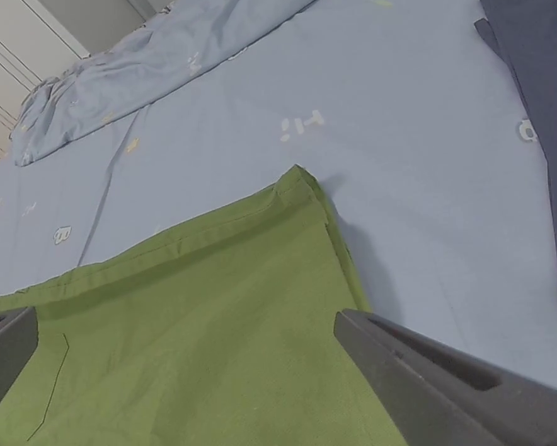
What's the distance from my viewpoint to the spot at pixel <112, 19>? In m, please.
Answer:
1.132 metres
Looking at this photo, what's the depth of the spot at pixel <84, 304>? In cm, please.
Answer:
30.7 centimetres
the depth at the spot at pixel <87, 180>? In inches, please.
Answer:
19.9 inches
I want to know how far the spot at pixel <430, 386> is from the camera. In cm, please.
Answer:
6.6 centimetres
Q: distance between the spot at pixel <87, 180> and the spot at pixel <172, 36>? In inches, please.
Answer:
12.8 inches
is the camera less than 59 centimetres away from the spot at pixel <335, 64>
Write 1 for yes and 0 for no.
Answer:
1
